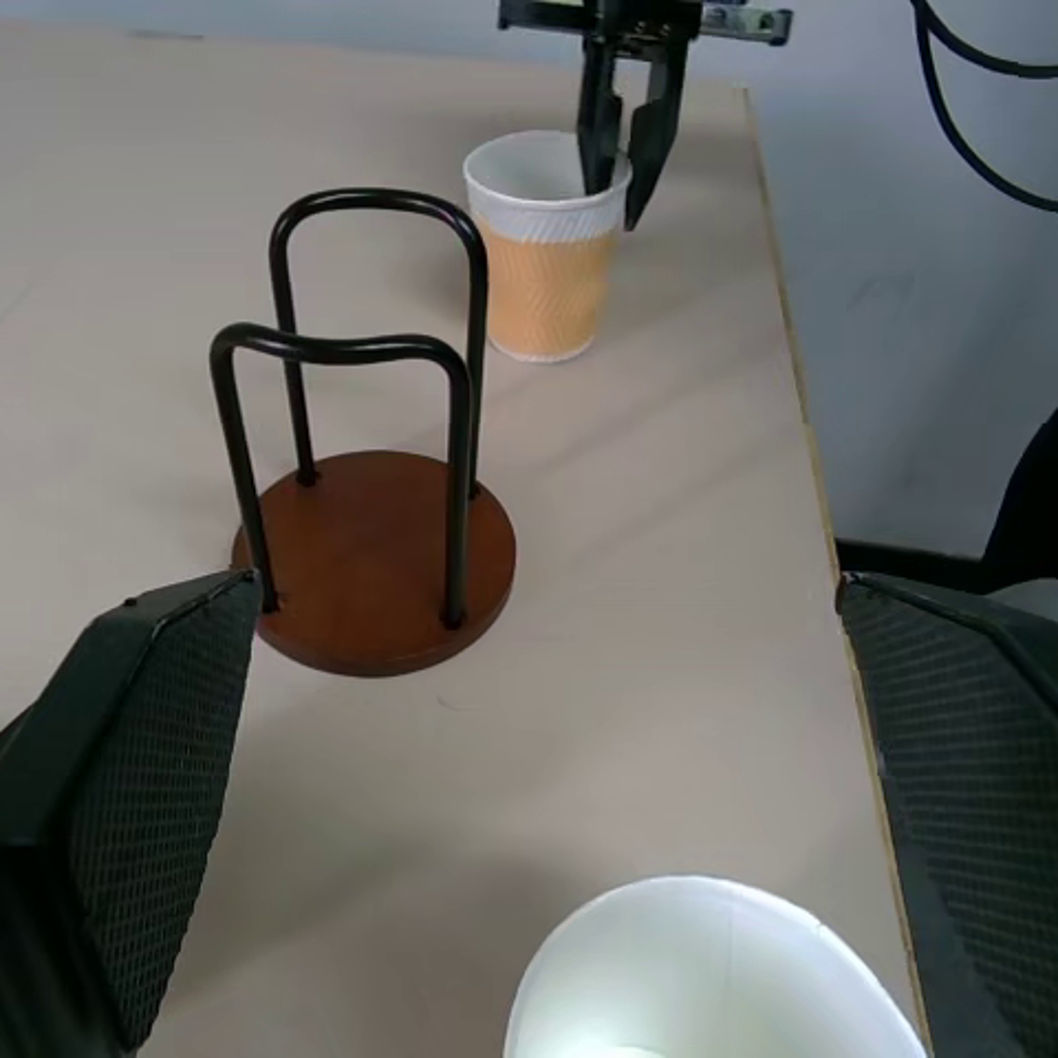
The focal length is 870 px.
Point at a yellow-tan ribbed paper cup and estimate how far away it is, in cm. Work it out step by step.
Position in the image: (549, 232)
Opposite edges: (540, 131), (575, 356)
Span in the image = √((575 − 540)² + (356 − 131)²) = 228 px
Real span ≈ 10.0 cm
Depth = focal length × real span ÷ span in the image = 870 × 10.0 ÷ 228 = 38.2 cm
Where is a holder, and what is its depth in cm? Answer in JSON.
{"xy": [362, 607], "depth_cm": 30.1}
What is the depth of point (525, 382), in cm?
40.1
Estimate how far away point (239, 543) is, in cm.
32.0
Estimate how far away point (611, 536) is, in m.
0.337
